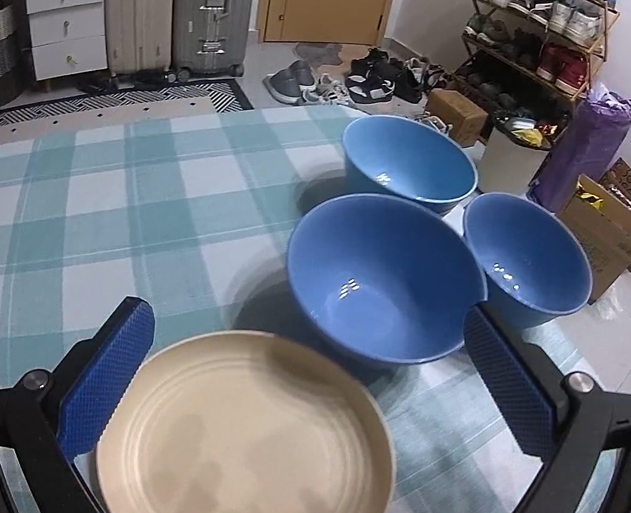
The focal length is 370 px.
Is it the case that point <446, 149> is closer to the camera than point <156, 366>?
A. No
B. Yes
A
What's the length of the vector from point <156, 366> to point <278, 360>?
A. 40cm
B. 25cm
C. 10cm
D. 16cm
C
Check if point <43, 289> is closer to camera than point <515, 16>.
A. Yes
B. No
A
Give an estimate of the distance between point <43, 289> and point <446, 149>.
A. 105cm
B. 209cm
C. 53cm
C
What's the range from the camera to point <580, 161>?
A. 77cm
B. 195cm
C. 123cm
C
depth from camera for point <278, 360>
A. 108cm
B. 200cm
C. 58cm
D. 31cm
D
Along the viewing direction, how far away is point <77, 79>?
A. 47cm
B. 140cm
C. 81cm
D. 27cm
B
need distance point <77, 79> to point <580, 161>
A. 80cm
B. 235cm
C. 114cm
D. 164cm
B
